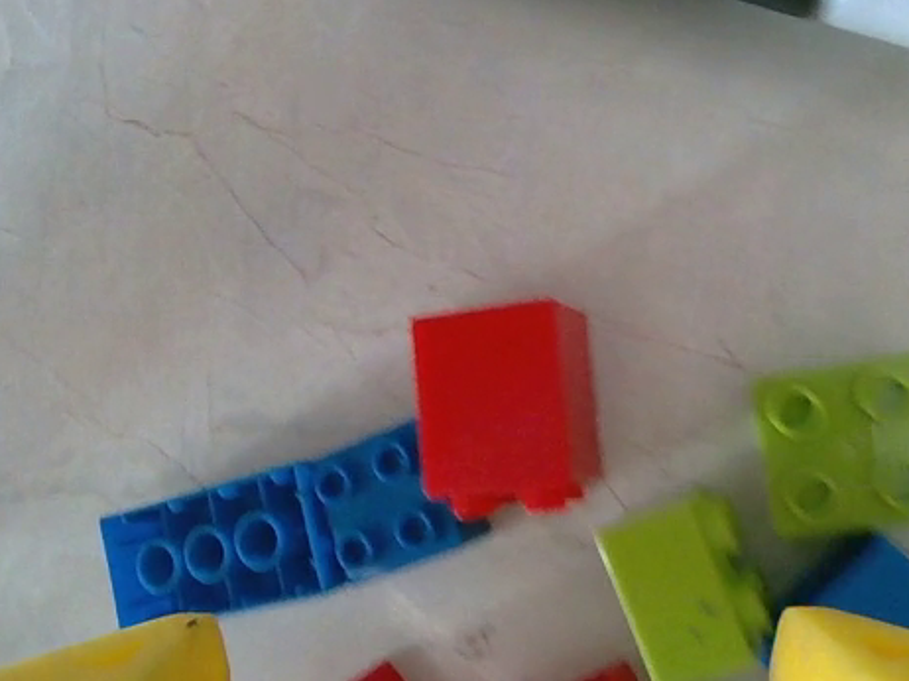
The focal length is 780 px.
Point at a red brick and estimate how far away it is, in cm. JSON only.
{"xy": [504, 402], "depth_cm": 15.6}
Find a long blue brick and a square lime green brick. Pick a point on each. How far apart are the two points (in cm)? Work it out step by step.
Long blue brick: at (288, 538), depth: about 18.4 cm
Square lime green brick: at (848, 443), depth: about 14.4 cm
Gap in the image plane: about 11.8 cm
Depth gap = 18.4 - 14.4 = 4.0 cm
Distance = sqrt(gap in the image plane^2 + depth gap^2) = sqrt(11.8^2 + 4.0^2) = 12.5 cm
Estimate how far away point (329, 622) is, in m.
0.20
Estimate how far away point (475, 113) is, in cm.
19.6
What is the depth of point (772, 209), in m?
0.17
